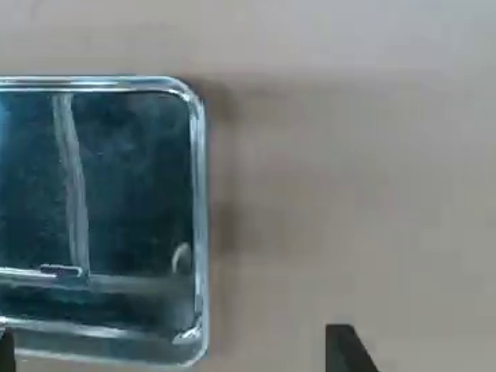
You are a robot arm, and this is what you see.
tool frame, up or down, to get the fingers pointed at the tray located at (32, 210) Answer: down
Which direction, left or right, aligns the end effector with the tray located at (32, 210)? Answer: left
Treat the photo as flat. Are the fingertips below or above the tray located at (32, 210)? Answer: below
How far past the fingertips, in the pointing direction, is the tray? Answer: 22.8cm
